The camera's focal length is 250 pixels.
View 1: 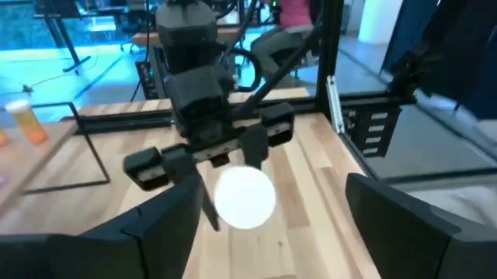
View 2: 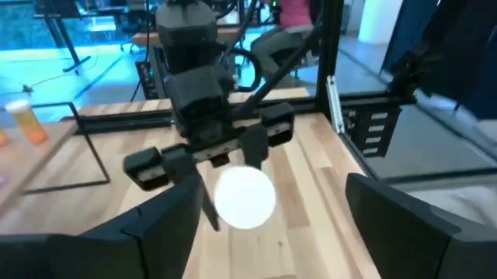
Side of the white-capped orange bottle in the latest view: left.
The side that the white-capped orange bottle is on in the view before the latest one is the left.
